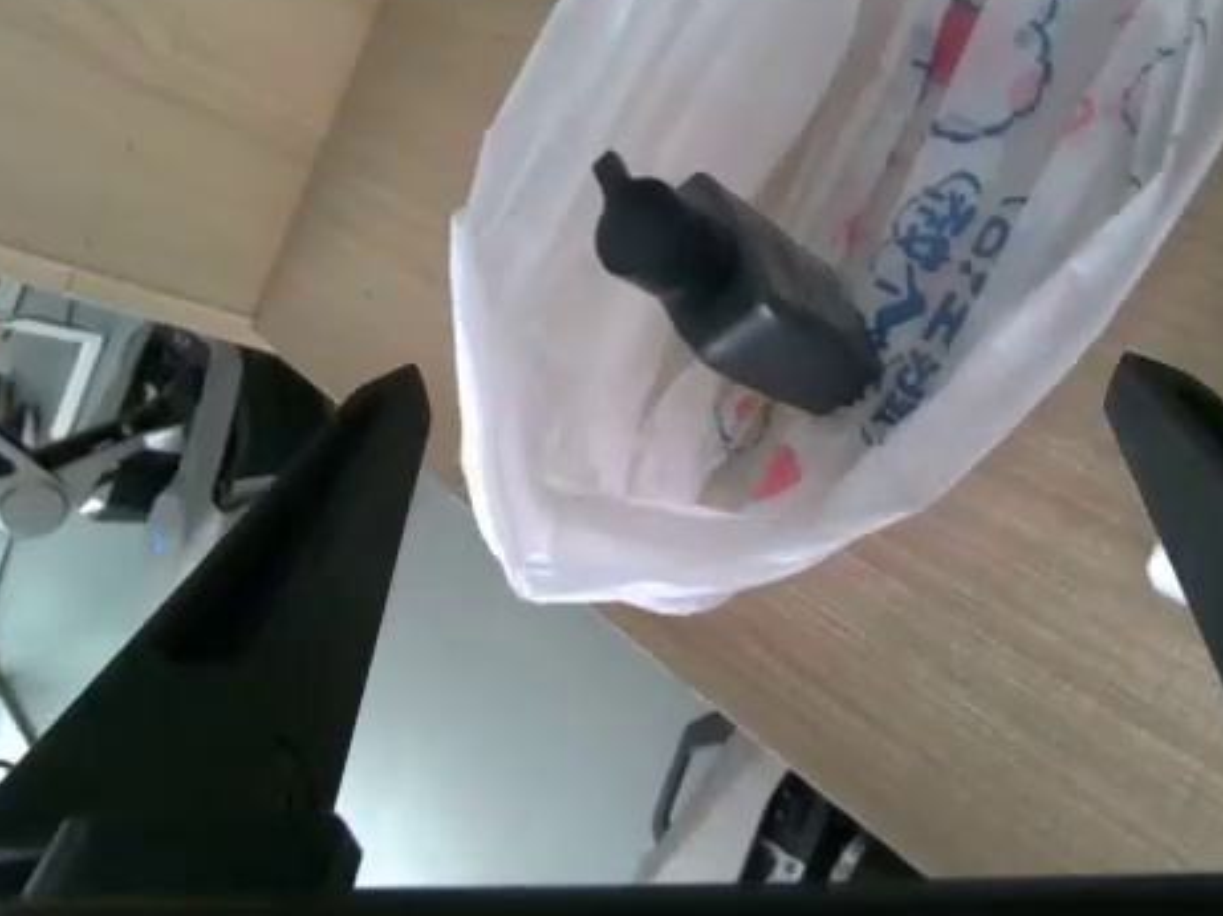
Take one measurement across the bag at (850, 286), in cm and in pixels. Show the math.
True size ≈ 21.1 cm
Edges: (452, 286), (1134, 286)
Size in the image = 1134 − 452 = 682 px
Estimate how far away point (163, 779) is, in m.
0.07
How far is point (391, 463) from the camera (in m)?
0.11
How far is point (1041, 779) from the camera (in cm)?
29.1
